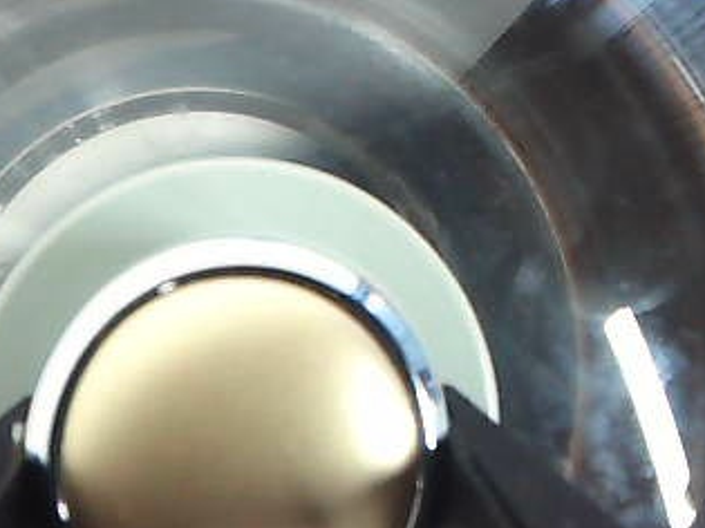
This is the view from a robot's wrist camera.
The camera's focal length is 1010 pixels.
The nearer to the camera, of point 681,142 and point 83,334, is point 83,334.
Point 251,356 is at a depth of 11 centimeters.
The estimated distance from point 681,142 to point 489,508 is 12 centimeters.
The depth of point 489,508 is 10 centimeters.
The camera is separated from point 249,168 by 13 centimeters.
